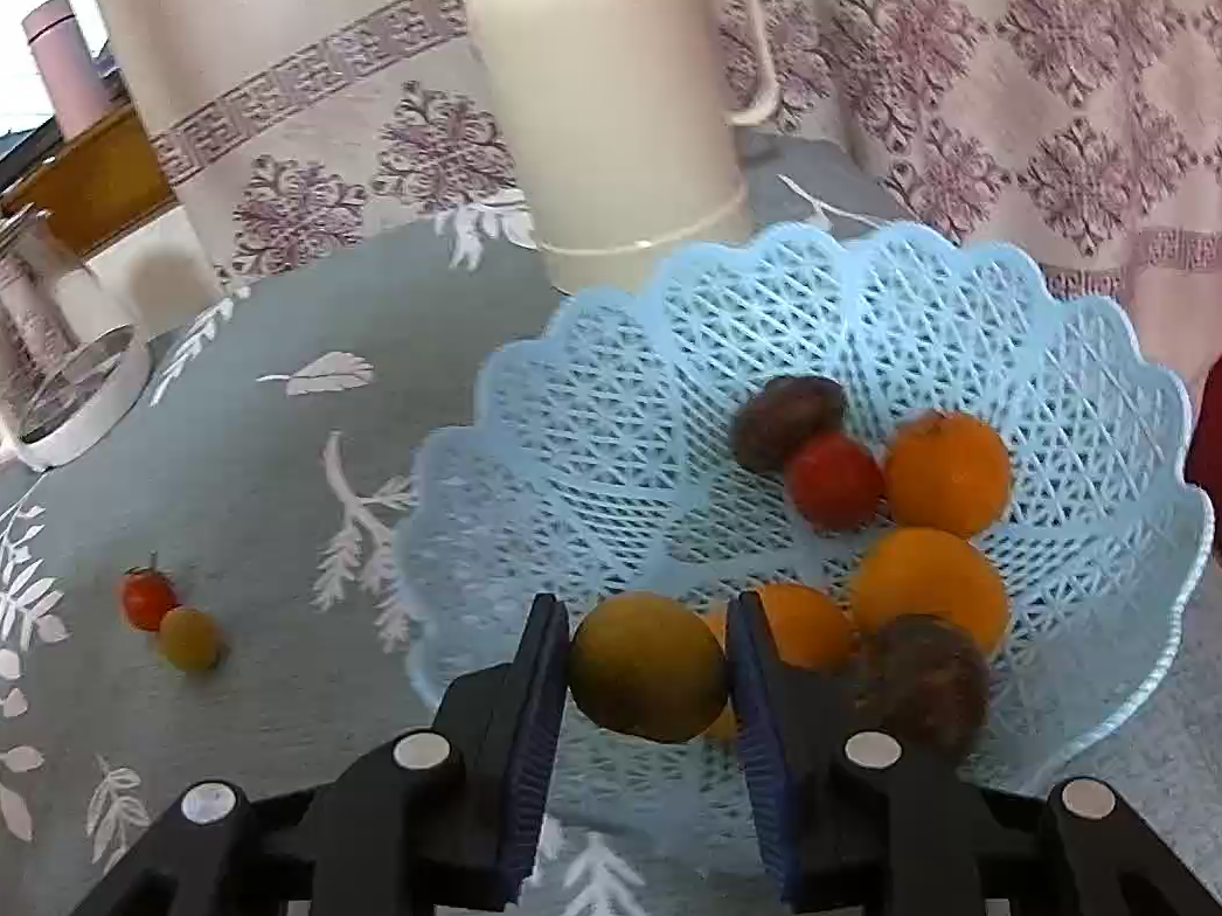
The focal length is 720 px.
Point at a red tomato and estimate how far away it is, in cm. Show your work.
Position in the image: (835, 479)
Edges: (813, 440), (858, 530)
Span in pixels = √((858 - 813)² + (530 - 440)²) = 101 px
Physical span ≈ 3.0 cm
Distance = focal length · physical span / span in pixels = 720 · 3.0 / 101 = 21.4 cm
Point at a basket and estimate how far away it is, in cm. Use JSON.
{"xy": [608, 386], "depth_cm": 25.9}
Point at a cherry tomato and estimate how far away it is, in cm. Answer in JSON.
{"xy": [146, 596], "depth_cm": 25.6}
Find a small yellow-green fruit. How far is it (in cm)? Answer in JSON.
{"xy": [189, 637], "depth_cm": 23.2}
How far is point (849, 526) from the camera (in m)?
0.205
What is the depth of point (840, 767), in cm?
7.2
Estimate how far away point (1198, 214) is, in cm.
63.4
